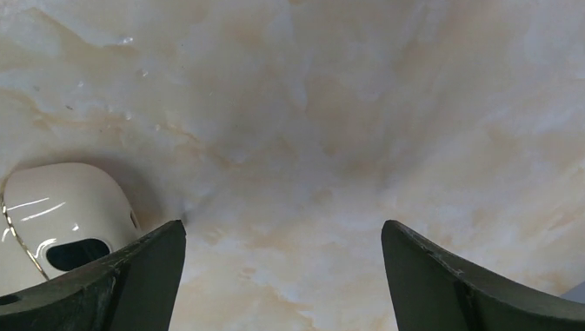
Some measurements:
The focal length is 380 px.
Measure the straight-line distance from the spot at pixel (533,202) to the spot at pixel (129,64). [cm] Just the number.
19.4
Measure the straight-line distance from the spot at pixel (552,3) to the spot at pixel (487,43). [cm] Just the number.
2.5
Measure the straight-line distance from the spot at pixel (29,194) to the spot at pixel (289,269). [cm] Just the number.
11.2
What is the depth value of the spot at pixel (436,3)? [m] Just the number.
0.126
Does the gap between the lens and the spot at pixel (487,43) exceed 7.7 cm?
yes
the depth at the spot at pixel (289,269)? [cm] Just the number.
18.2
